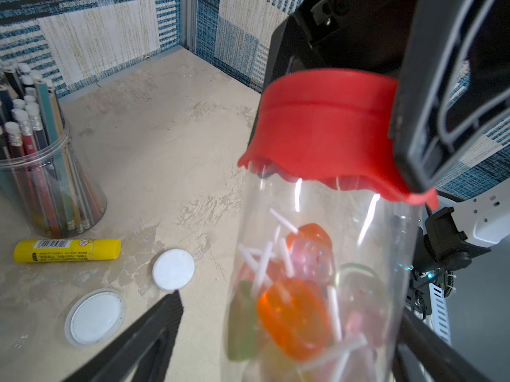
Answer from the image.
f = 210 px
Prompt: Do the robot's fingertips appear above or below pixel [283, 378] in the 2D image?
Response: The robot's fingertips appear above pixel [283, 378] in the 2D image.

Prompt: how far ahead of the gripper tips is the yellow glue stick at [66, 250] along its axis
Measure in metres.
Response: That'd be 0.134 metres.

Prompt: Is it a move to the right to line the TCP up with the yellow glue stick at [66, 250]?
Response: No

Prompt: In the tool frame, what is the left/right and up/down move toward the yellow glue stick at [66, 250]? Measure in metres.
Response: You'd move 0.257 metres to the left and 0.094 metres down.

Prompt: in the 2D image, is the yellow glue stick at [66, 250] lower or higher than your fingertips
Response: In the 2D image, the yellow glue stick at [66, 250] appears higher than the fingertips.

